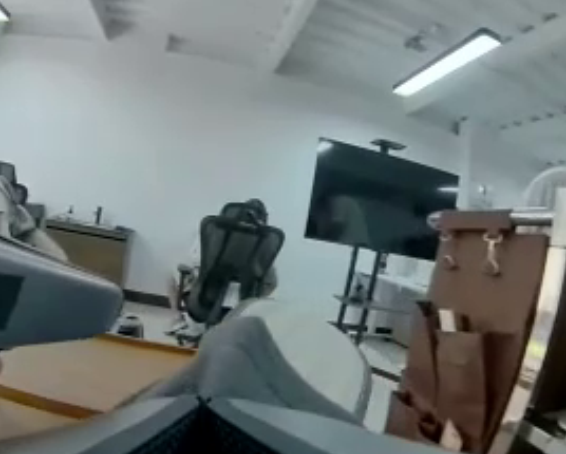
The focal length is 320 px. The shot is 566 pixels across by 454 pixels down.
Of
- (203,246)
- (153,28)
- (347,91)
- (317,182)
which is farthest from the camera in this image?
(347,91)

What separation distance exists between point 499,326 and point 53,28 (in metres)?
4.10

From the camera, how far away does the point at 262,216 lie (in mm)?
1935

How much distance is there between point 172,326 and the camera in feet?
7.95

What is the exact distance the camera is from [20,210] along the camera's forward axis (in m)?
1.51

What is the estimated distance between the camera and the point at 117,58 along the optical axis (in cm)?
282.9

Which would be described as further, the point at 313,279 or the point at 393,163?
the point at 313,279

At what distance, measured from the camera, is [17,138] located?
247.9 cm

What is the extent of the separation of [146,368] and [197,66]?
10.828 feet

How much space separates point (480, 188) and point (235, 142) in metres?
3.18

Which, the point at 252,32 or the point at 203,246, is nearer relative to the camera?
the point at 203,246

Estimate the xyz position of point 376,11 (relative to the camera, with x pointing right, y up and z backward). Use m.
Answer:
(0.841, 1.764, -2.412)

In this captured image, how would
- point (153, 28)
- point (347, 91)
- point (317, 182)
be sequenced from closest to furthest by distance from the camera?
point (317, 182)
point (153, 28)
point (347, 91)

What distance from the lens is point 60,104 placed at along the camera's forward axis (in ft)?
8.62

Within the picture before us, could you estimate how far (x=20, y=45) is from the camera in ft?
8.07

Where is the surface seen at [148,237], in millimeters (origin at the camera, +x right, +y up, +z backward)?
(-1312, -99, -2935)

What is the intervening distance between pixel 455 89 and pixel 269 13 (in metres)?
2.10

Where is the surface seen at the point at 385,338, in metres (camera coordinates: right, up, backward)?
(1.219, -1.276, -3.616)

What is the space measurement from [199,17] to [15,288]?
3.42m

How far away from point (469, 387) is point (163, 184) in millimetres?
3009

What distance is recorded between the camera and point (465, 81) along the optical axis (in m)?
3.11

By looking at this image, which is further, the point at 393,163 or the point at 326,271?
the point at 326,271

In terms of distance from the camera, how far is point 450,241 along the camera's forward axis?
1.955ft
